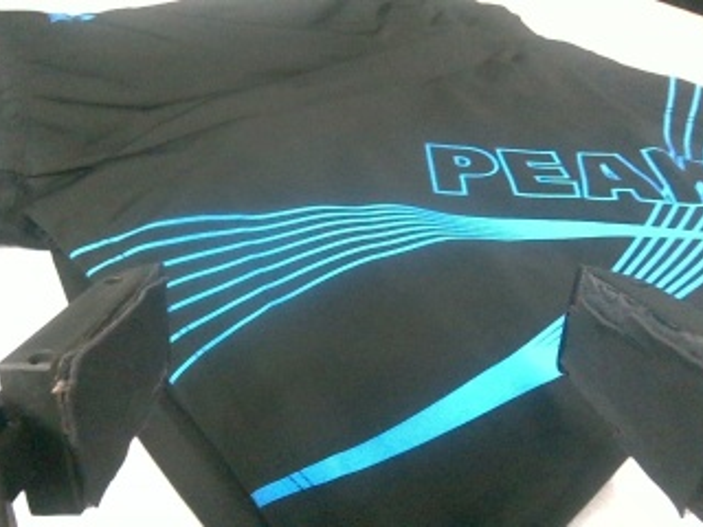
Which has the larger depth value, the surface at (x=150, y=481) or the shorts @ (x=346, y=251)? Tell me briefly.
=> Farther: the shorts @ (x=346, y=251)
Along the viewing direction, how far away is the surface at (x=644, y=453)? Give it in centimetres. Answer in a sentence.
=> I'd say 7.5 centimetres.
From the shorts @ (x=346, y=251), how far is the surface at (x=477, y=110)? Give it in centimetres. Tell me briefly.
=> Roughly 12.9 centimetres.
